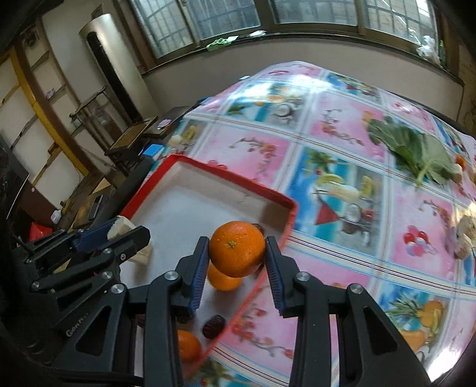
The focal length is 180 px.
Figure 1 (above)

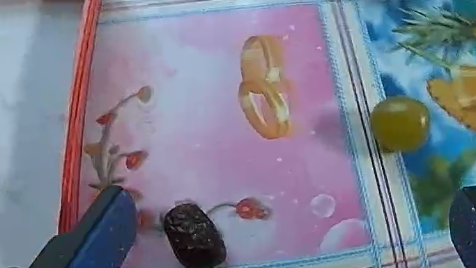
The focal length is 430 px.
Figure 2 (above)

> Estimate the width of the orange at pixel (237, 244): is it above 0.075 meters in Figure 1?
no
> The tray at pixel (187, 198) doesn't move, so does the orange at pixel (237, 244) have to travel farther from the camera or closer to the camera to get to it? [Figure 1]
farther
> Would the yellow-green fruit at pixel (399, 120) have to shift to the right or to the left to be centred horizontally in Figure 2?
left
